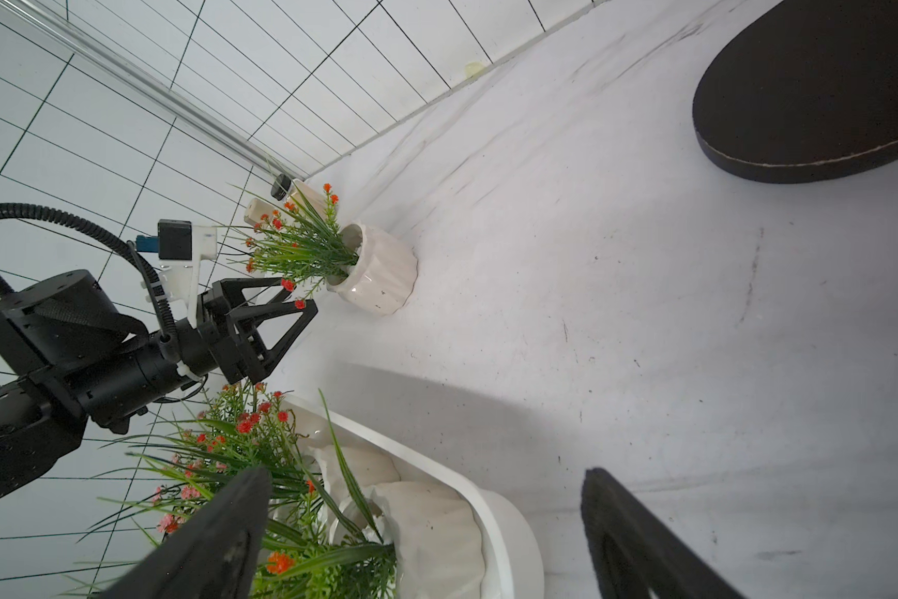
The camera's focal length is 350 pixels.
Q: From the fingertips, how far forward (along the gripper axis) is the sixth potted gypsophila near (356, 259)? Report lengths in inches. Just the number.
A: 12.0
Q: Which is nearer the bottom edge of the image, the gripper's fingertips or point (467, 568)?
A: point (467, 568)
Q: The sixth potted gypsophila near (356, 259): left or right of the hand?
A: left
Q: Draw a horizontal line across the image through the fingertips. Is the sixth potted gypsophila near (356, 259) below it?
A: no
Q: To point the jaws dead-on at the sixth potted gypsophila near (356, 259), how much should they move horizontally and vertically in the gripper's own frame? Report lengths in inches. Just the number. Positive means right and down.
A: [-3.2, 2.4]
